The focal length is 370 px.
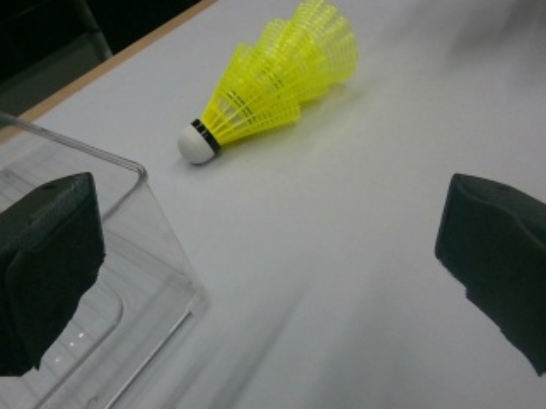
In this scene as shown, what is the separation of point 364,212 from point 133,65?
354 millimetres

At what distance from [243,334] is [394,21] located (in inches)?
13.37

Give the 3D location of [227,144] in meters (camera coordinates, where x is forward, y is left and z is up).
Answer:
(0.272, 0.034, 0.045)

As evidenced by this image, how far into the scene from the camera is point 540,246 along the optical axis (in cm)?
7.0

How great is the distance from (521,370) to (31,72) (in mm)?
1854

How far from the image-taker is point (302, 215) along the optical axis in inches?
8.16

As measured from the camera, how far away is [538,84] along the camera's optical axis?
0.836ft

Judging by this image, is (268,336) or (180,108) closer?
(268,336)

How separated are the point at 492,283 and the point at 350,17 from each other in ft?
1.252

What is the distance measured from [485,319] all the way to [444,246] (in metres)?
0.078

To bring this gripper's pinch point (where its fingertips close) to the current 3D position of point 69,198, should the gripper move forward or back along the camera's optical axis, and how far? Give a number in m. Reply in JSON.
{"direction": "back", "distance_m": 0.035}

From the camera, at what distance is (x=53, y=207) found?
0.236ft

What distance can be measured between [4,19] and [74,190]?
5.879ft

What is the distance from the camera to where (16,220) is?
66 millimetres

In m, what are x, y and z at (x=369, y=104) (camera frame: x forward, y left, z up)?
(0.274, -0.069, 0.072)

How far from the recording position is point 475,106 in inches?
9.84

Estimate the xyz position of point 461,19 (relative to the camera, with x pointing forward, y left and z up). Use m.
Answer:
(0.343, -0.168, 0.166)

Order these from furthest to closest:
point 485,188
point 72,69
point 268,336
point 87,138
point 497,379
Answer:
point 72,69
point 87,138
point 268,336
point 497,379
point 485,188

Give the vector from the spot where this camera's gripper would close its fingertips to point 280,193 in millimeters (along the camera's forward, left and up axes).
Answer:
(111, -3, 9)

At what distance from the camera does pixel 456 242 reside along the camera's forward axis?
3.56 inches

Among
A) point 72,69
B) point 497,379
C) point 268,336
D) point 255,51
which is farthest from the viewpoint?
point 72,69

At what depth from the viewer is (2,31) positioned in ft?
4.512

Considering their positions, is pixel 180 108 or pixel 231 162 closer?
pixel 231 162

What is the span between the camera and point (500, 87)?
10.23 inches

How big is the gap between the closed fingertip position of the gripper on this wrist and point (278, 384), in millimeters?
76

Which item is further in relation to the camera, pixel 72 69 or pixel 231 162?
pixel 72 69

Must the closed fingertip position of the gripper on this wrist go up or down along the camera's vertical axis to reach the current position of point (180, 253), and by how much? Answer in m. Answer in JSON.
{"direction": "down", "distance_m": 0.019}
